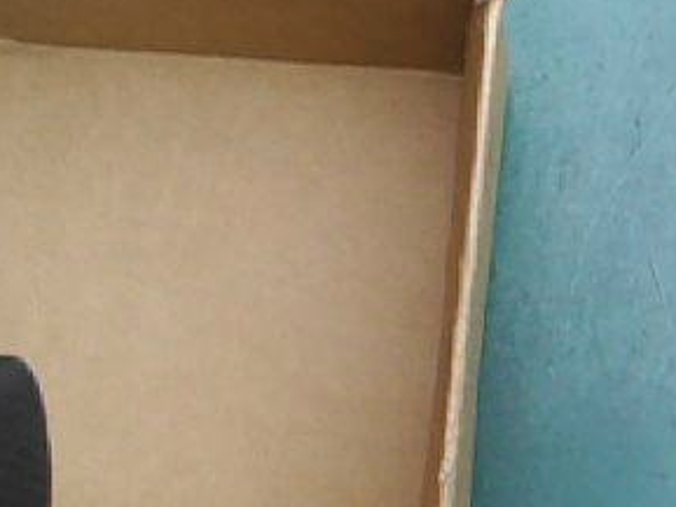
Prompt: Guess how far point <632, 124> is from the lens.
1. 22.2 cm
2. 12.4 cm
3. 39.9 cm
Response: 3

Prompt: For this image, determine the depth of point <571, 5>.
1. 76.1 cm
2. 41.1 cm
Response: 2

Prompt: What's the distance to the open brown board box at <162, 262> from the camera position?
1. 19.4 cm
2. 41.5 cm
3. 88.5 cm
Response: 2

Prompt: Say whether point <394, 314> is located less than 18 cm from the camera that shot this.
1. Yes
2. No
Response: 2

